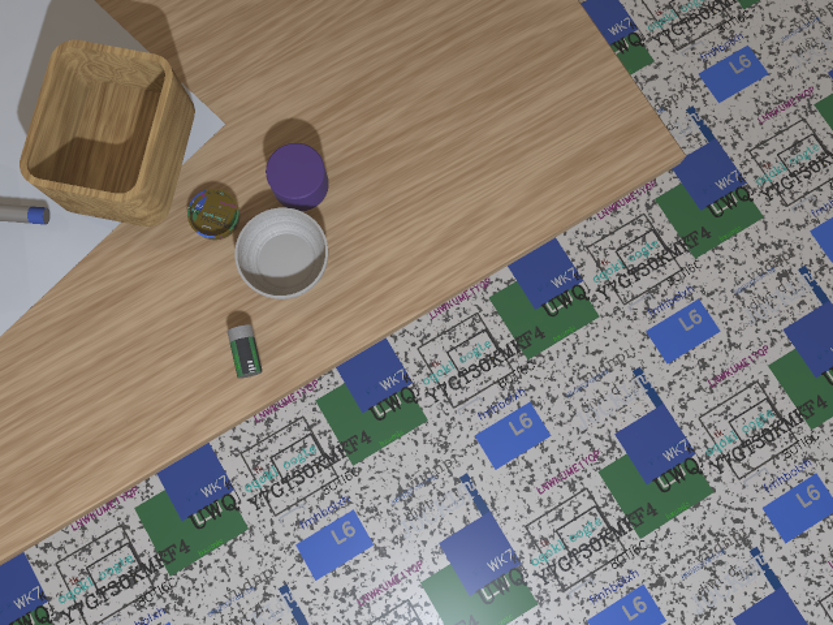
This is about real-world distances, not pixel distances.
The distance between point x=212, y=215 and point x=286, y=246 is 88 mm.
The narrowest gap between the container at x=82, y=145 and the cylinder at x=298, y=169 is 102 mm.
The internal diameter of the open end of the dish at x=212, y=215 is 50 mm.
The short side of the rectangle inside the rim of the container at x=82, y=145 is 111 mm.
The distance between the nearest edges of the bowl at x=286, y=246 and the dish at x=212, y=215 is 20 mm.
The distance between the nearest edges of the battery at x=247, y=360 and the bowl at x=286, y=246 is 33 mm.
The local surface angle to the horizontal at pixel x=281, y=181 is 0°.
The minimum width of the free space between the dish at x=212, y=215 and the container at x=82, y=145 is 23 mm.
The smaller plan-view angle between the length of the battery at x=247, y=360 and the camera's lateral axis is 75°.
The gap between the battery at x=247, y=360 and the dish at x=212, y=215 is 100 mm.
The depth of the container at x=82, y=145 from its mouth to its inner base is 81 mm.
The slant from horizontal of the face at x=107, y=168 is 0°.
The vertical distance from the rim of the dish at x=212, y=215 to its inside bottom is 10 mm.
